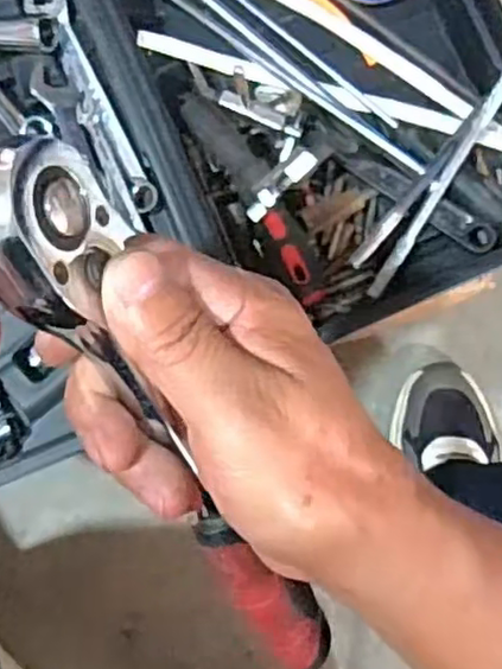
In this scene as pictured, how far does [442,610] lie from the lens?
0.221 m

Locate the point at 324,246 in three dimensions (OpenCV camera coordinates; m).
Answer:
(0.052, -0.062, 0.527)

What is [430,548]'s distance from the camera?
0.715 ft

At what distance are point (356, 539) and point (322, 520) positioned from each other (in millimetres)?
13

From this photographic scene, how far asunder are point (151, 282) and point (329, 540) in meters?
0.086

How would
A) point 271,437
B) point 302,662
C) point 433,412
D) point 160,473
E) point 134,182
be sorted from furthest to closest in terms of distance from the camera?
point 433,412
point 134,182
point 302,662
point 160,473
point 271,437

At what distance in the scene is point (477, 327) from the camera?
0.761 meters

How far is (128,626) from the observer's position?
0.738 meters

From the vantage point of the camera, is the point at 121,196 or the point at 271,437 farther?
the point at 121,196

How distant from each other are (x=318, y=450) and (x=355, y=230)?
0.346 meters

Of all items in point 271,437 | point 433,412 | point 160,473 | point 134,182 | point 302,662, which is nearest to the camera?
point 271,437

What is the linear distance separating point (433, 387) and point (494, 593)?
0.522 meters

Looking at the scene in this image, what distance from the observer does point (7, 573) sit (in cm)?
72.7

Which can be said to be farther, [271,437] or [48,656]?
[48,656]

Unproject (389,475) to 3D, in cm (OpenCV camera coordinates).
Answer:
(4.0, 4.1, 22.0)

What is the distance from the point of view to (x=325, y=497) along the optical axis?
204 millimetres

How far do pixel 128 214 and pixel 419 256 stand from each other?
0.658 ft

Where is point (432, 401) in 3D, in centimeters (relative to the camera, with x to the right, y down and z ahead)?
(17.3, 6.3, 72.1)

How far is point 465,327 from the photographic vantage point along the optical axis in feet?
2.497

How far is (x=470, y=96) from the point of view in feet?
1.758

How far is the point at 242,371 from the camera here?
0.203 metres

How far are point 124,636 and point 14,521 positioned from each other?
15.4cm
